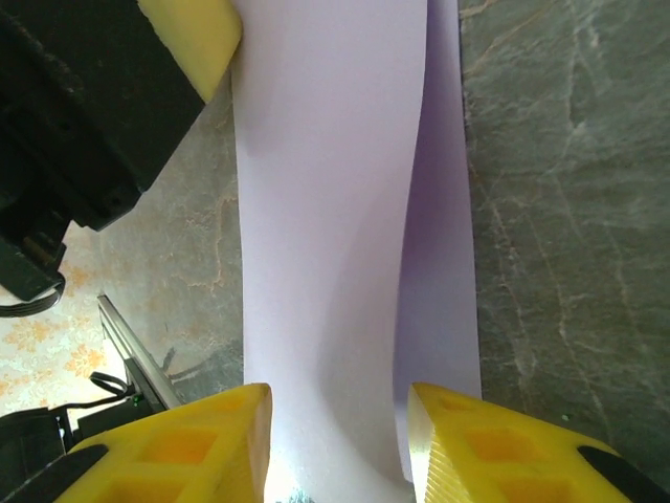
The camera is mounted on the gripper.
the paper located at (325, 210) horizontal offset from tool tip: Left 0.5 cm.
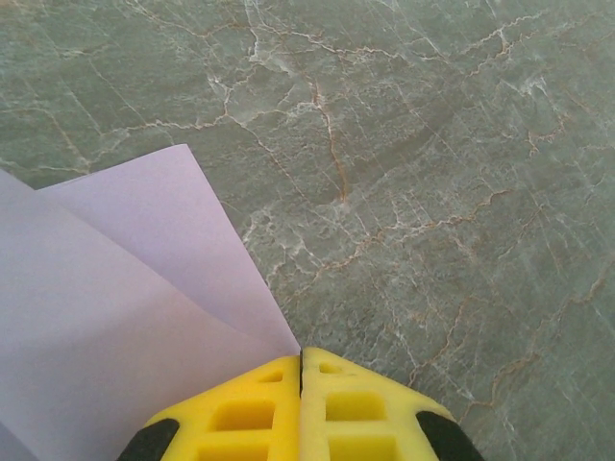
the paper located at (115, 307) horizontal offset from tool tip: Left 4.3 cm.
